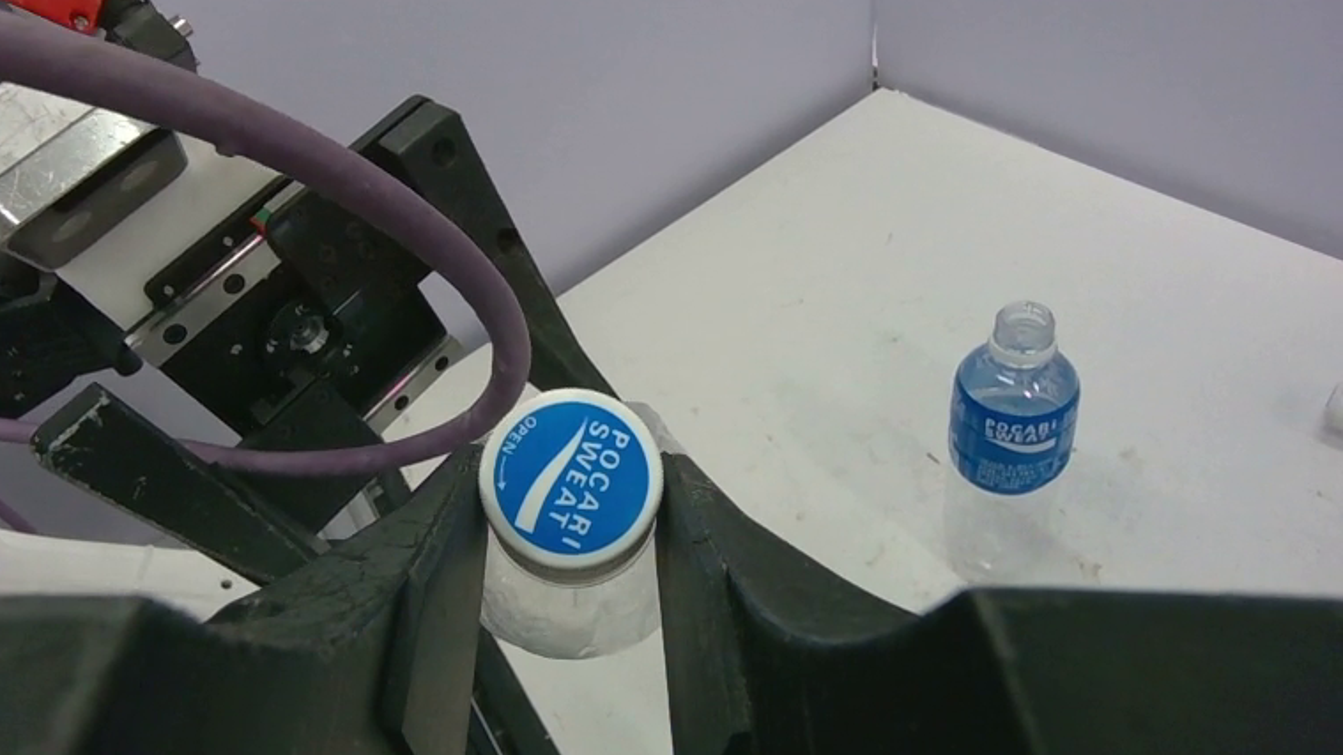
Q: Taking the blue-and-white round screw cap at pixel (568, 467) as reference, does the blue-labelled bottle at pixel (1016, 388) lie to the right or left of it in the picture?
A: Right
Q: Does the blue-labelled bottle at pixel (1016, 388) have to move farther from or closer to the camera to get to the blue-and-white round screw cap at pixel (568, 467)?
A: Closer
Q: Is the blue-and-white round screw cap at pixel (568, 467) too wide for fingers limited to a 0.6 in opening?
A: Yes
